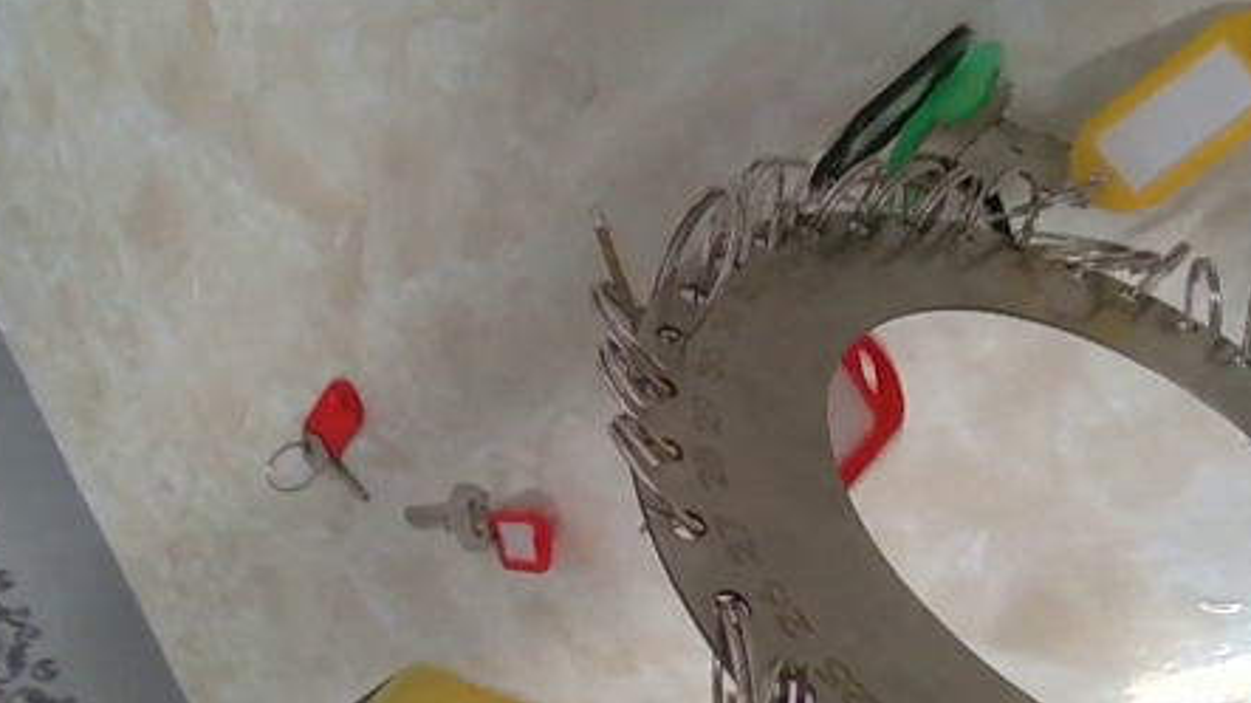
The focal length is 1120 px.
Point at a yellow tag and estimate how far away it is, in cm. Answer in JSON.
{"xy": [1241, 74], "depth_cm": 21.5}
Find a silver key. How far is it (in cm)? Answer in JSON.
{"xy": [461, 512], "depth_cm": 41.6}
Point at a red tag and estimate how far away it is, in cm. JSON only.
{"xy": [337, 419], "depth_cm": 44.8}
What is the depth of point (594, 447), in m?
0.365
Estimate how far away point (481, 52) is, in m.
0.338
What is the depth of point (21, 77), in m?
0.521
